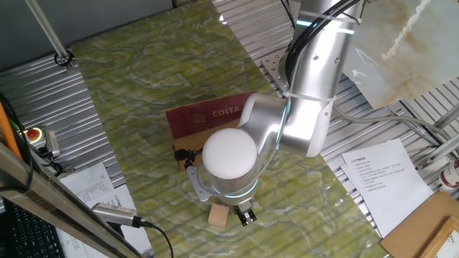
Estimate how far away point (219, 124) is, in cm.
55.4
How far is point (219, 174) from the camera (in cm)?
54.5
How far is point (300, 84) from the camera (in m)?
0.587
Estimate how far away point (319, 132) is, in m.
0.598
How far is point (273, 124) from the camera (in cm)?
60.0
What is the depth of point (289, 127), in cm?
60.8
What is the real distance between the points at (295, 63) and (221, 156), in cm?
21.4
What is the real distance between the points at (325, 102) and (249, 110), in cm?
13.6
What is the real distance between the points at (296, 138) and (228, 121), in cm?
14.0
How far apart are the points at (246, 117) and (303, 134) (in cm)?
10.9
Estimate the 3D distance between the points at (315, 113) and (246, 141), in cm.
14.8
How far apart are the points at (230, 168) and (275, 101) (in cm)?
17.9
